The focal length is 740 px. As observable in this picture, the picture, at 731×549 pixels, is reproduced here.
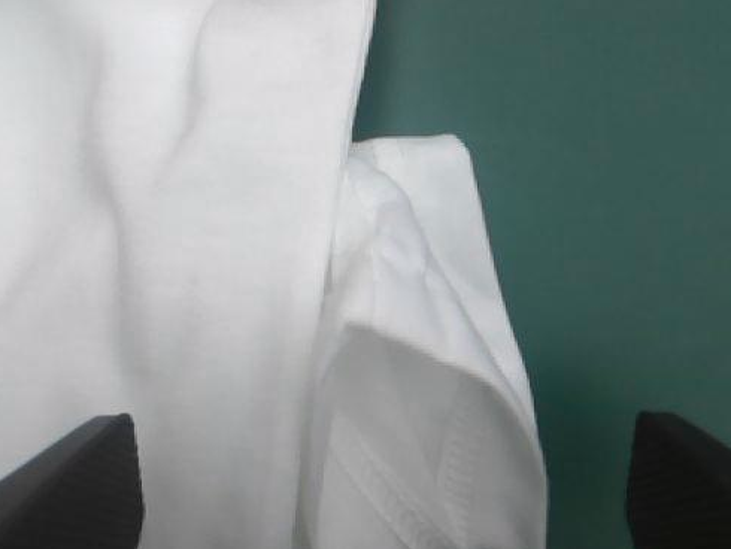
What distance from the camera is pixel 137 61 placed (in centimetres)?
17.9

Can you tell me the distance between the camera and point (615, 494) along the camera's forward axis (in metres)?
0.170

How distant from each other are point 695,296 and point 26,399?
154mm

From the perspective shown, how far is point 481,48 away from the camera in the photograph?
0.589 ft

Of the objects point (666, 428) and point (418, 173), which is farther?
point (418, 173)

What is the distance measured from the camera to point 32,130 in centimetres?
18.3

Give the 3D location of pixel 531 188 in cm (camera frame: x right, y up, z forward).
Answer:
(4.0, 2.1, 17.6)

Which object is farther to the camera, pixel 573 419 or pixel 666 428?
pixel 573 419

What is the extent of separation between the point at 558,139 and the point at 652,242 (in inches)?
1.29

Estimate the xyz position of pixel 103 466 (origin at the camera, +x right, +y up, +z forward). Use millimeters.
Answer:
(-38, -28, 107)

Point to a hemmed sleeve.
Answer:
(431,397)

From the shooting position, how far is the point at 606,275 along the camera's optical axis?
0.174 metres

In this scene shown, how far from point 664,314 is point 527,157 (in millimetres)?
49

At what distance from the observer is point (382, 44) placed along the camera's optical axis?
182mm

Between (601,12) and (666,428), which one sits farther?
(601,12)

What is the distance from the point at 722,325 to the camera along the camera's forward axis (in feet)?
0.558

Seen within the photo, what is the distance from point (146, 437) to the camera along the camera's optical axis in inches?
6.12

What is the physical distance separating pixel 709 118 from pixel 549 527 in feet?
0.336
